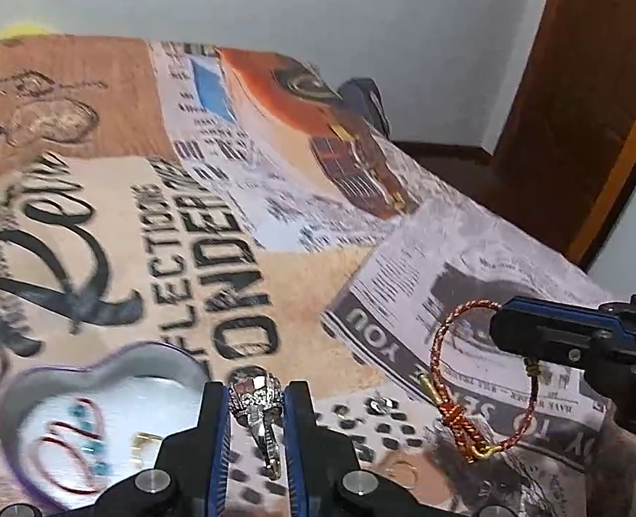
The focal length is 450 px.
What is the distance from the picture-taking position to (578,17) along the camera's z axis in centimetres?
155.8

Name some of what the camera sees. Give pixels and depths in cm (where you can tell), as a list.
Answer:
- silver ring (257, 398)
- red beaded string (69, 449)
- printed bedspread (315, 282): 30.5 cm
- gold ring (406, 474)
- heart-shaped purple box (83, 391): 17.6 cm
- brown door (620, 21)

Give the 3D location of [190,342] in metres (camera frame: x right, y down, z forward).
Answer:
(-0.073, 0.048, 0.246)

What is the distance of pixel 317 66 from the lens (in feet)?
5.191

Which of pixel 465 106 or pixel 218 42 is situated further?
pixel 465 106

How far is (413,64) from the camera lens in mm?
1770

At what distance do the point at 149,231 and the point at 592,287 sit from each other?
42.0 centimetres

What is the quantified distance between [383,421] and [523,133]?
6.985ft

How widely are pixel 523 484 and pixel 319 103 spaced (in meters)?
0.645

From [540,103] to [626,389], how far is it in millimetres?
2164

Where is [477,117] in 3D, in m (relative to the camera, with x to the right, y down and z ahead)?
(0.841, -0.729, 2.137)

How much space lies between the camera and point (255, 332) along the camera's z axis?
26.4 centimetres

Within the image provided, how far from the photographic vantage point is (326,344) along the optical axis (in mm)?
281

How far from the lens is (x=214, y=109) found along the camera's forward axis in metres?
0.620

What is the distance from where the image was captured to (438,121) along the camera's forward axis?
6.703ft

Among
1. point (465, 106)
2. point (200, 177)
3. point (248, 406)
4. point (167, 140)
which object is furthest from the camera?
point (465, 106)

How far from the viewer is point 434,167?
6.708ft

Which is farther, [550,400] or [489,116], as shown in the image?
[489,116]
